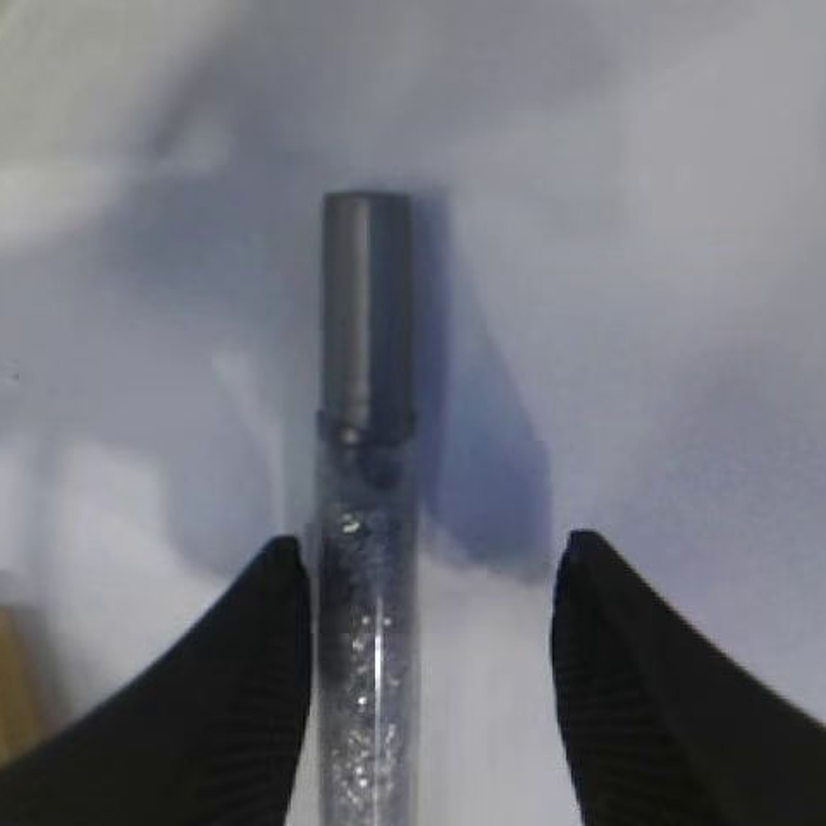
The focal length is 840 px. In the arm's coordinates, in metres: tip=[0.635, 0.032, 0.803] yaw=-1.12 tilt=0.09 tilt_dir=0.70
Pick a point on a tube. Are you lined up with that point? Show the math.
Tube: at (367, 432)
Spot straight below the gripper: (427, 547)
Offset right in the image ≈ -0.008 m
Offset up in the image ≈ 0.020 m
Image right, in the arm's axes = (cos(yaw), sin(yaw)) = (cos(-1.12), sin(-1.12)) = (0.436, -0.900)
Image up, in the arm's axes = (-sin(yaw), cos(yaw)) = (0.900, 0.436)
Move = offset right × image right + offset up × image up = -0.008 × (0.436, -0.900) + 0.020 × (0.900, 0.436) = (0.015, 0.016) m
Goal = tip + move = (0.635, 0.032) + (0.015, 0.016) = (0.650, 0.048) m
Length of the move = √(0.015² + 0.016²) = 0.022 m
Lined up (within 0.02 m)? 0.022 ≥ 0.02, so no
